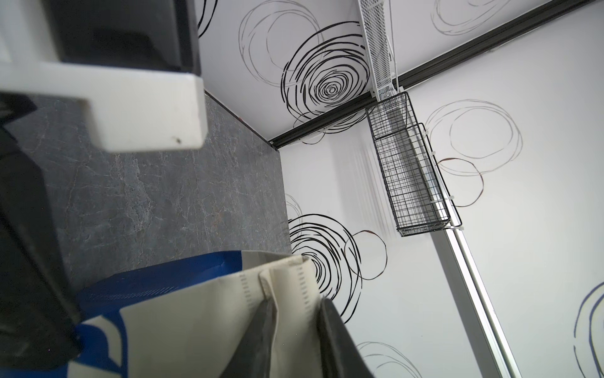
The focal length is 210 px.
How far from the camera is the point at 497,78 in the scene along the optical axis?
54.3 centimetres

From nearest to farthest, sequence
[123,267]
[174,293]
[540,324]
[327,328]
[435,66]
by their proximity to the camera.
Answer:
[327,328] → [174,293] → [123,267] → [540,324] → [435,66]

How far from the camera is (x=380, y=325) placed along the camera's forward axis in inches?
20.97

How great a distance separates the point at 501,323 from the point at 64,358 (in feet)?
2.12

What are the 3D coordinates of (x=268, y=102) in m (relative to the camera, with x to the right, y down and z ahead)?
(-0.083, -0.236, 0.625)

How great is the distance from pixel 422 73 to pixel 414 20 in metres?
0.16

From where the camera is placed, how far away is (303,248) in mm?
661

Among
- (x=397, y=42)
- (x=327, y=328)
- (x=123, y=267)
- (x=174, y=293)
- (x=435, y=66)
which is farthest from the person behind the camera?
(x=435, y=66)

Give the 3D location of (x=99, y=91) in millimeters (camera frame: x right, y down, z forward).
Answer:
(-49, -23, 53)

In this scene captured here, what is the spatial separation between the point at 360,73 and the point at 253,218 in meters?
0.47

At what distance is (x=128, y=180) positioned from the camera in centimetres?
28.5

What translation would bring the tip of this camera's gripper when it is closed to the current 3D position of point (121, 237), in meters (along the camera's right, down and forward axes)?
(-0.216, 0.006, 0.166)

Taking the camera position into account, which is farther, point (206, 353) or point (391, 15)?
point (391, 15)

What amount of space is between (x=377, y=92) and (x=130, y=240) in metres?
0.55

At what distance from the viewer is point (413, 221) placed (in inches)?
20.36

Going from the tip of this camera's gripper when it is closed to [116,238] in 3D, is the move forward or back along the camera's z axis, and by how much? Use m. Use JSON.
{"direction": "forward", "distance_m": 0.161}

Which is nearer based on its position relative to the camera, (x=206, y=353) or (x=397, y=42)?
(x=206, y=353)

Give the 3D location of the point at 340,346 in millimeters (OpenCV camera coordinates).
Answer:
(14, 46, 67)

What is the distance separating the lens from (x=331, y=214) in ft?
2.16

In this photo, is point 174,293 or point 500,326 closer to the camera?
point 174,293

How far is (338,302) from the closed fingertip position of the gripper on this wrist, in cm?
56.2

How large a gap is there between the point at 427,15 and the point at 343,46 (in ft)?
0.63

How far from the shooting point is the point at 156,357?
92 mm

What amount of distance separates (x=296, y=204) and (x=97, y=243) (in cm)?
52.1

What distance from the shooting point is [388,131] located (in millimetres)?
599

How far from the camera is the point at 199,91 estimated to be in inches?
2.44

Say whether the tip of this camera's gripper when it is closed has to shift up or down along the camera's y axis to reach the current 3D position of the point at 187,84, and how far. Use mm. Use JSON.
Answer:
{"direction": "up", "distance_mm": 77}
